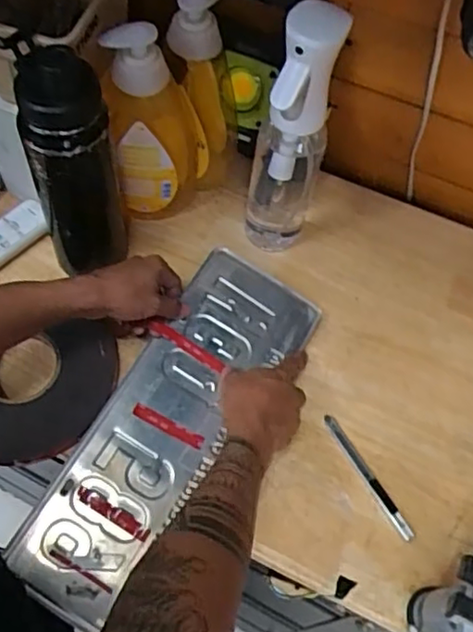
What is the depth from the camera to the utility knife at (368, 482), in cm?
60.8
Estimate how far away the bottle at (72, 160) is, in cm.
58.6
